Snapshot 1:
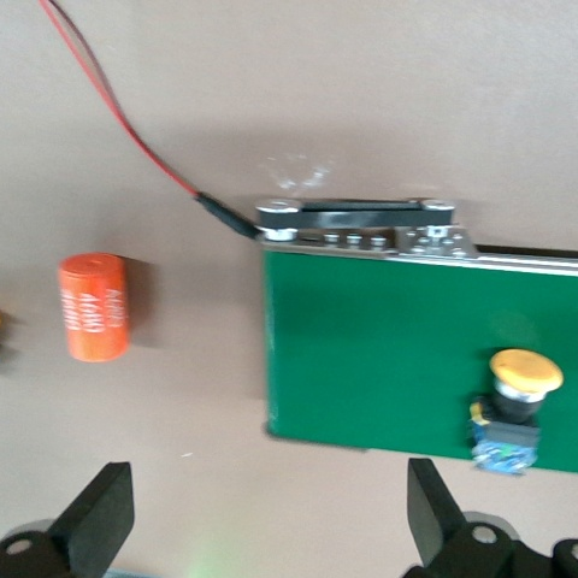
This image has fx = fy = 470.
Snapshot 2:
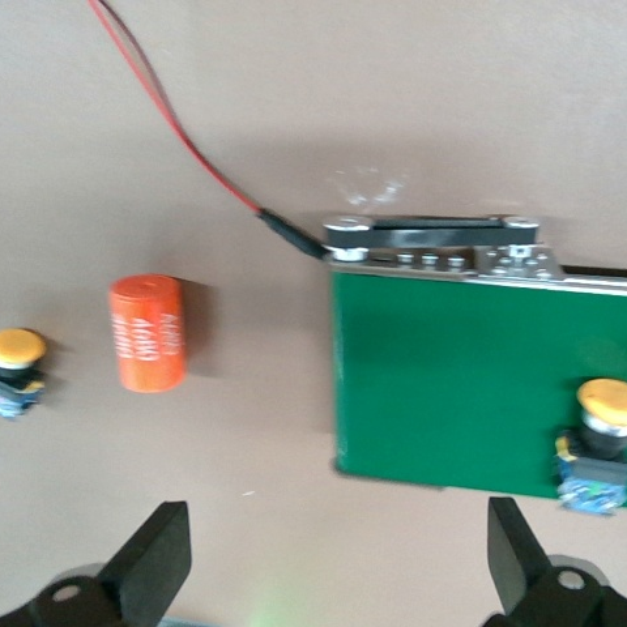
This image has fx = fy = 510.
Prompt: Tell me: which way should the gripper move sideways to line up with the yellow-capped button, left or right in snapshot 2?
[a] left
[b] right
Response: [b] right

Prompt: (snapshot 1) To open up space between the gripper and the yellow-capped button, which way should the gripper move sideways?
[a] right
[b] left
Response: [b] left

